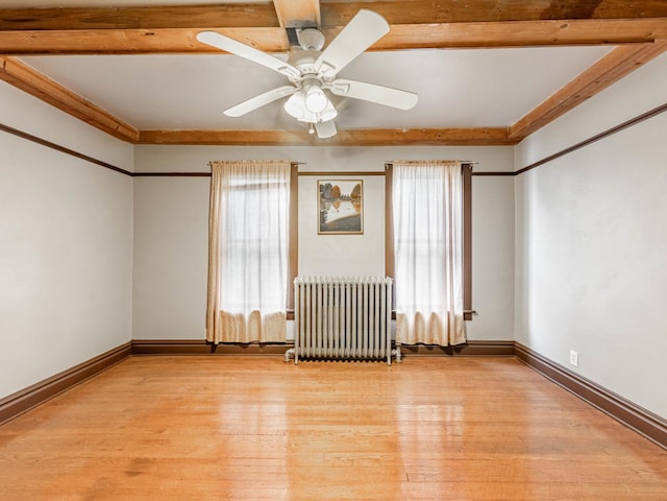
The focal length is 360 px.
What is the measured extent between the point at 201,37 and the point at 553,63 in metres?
2.43

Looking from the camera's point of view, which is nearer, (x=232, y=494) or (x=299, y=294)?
(x=232, y=494)

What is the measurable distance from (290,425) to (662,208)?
2842mm

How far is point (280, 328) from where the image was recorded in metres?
4.20

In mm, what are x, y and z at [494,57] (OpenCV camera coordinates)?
(1129, -1349, 2523)

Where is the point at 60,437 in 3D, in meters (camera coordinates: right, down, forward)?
(-1.80, 1.24, 2.38)

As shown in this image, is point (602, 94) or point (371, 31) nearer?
point (371, 31)

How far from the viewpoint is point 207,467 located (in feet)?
6.75

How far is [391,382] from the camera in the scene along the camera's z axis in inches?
133

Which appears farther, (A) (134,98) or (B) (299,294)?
(B) (299,294)

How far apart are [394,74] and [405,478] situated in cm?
269

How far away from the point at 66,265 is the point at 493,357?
4522 millimetres

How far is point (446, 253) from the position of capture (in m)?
4.13

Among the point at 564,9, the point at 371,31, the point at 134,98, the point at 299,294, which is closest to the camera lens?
the point at 371,31

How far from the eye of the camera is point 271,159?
427 centimetres

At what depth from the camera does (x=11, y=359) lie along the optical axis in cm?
270

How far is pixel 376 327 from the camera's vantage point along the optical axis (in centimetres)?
396

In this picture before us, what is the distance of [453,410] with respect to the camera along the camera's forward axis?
9.15 feet

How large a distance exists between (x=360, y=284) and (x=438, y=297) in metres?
0.94

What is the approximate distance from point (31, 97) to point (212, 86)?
1.43 metres

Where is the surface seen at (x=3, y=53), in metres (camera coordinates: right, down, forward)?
(-2.12, -1.26, 2.31)

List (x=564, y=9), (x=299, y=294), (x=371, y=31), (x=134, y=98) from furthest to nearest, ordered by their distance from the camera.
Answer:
1. (x=299, y=294)
2. (x=134, y=98)
3. (x=564, y=9)
4. (x=371, y=31)

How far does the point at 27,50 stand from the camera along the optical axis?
229 centimetres
